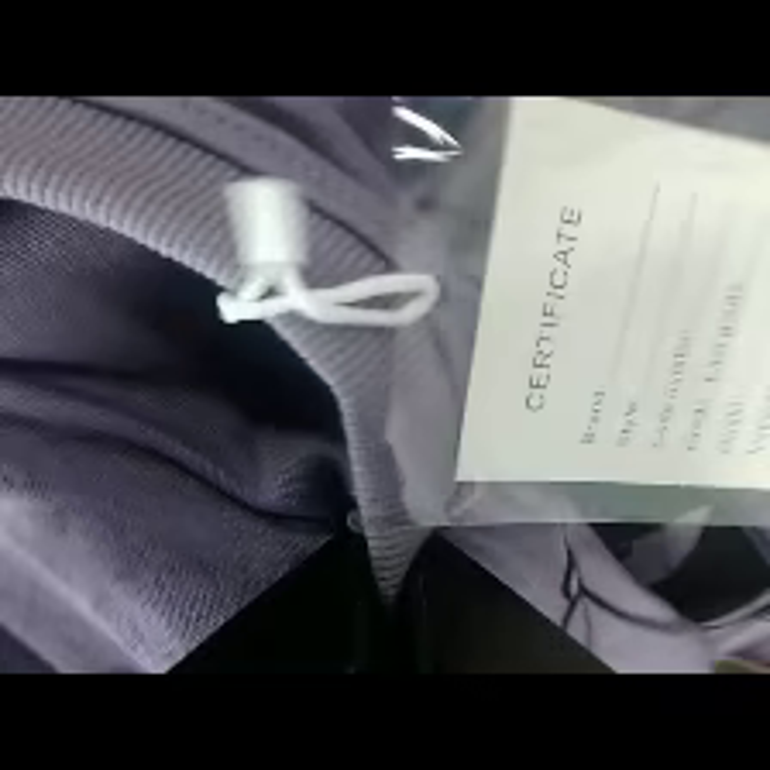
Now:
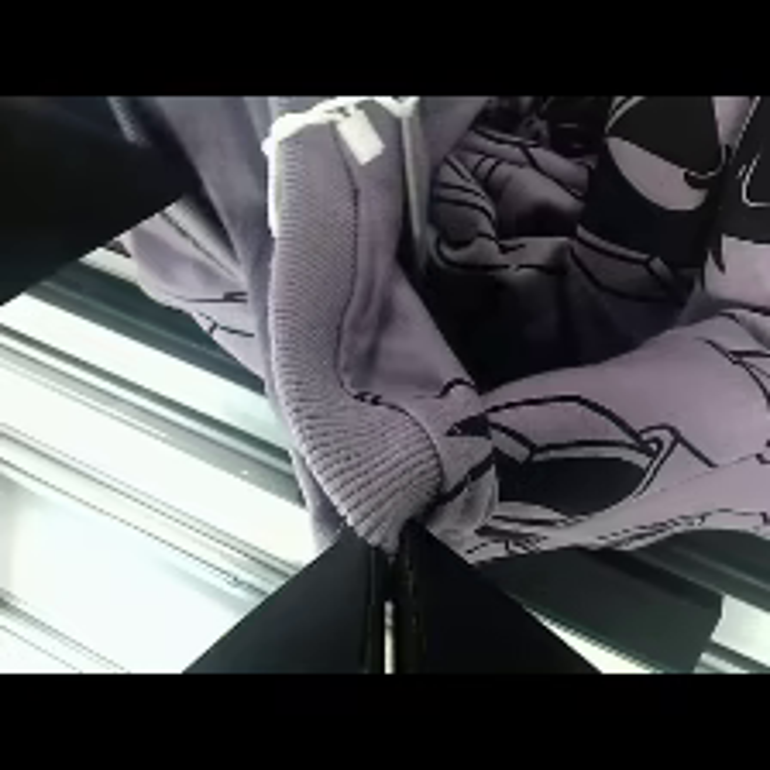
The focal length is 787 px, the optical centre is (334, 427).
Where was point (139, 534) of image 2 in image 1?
out of view
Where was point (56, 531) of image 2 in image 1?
out of view
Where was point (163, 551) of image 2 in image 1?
out of view
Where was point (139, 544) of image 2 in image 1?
out of view
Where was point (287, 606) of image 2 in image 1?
on the gripper
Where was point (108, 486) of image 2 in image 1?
out of view
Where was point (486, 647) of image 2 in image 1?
on the gripper
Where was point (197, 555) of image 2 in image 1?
out of view
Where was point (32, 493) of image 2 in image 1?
out of view
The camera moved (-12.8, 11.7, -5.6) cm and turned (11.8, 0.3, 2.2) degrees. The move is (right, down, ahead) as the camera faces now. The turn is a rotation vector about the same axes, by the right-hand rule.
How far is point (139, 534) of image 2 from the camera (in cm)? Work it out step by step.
Match in image 1: out of view, so can't triangulate
Depth by eye ≈ 46.0 cm
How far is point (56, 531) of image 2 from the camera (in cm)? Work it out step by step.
Match in image 1: out of view, so can't triangulate
Depth by eye ≈ 48.8 cm
